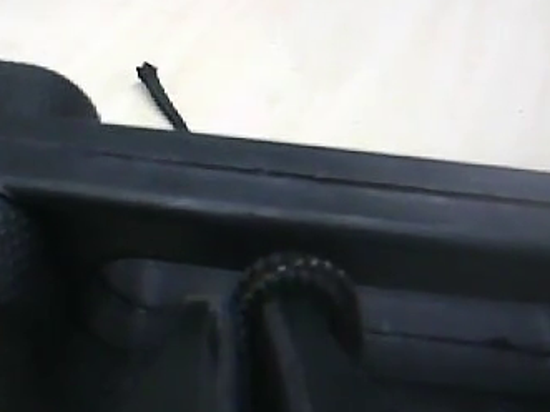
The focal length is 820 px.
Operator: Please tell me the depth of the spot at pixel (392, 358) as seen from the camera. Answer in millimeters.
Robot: Around 148 millimeters.
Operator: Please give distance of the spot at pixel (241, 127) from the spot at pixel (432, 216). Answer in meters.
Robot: Around 0.374 meters.
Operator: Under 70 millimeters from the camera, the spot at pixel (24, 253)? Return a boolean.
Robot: False
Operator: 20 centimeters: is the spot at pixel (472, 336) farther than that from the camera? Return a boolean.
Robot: False
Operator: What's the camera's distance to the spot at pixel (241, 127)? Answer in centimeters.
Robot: Around 48.8 centimeters.
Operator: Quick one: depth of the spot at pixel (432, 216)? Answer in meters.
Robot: Around 0.119 meters.
